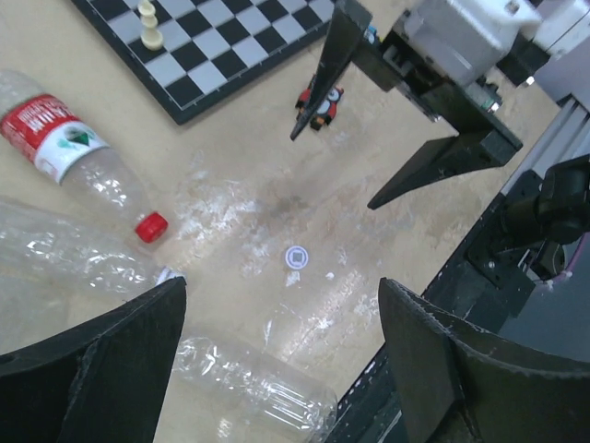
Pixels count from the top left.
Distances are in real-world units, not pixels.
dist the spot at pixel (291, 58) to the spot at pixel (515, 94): 0.394 m.
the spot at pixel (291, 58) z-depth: 0.512 m.
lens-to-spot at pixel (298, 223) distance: 0.458 m.
